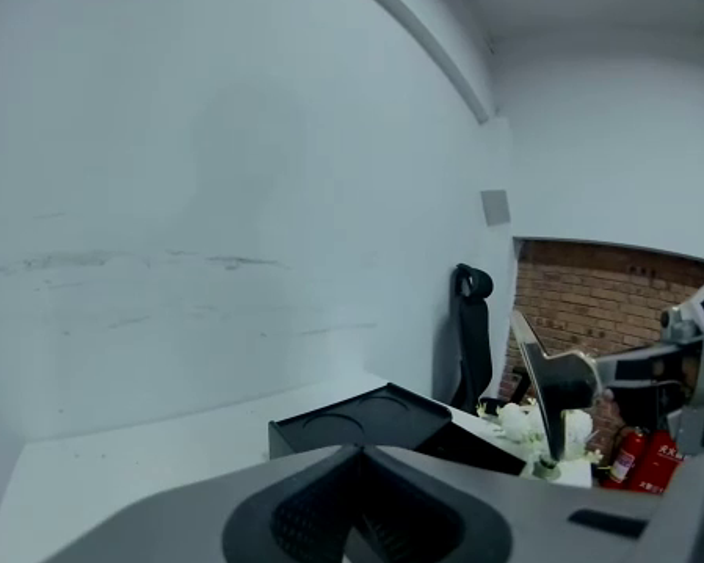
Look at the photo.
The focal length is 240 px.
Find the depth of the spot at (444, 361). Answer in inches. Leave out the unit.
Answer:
43
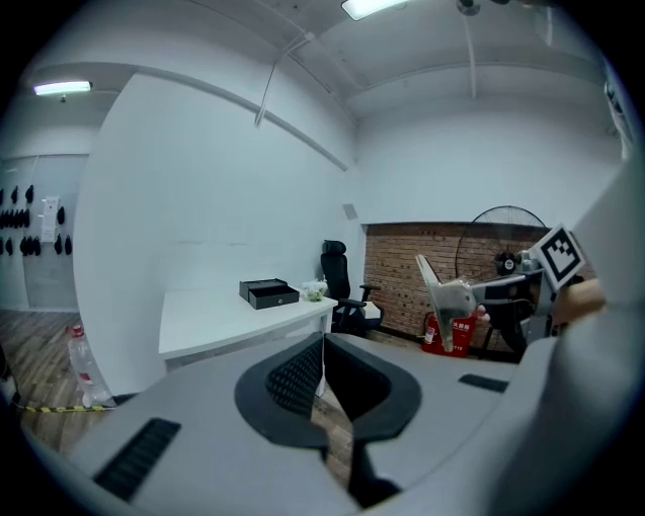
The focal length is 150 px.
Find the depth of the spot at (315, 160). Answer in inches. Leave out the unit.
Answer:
59
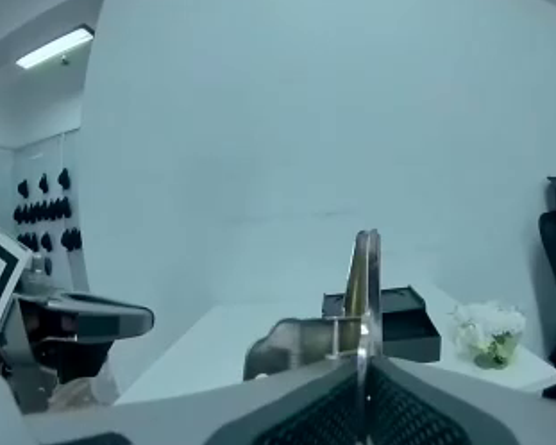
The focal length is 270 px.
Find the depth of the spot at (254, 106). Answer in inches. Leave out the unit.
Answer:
38
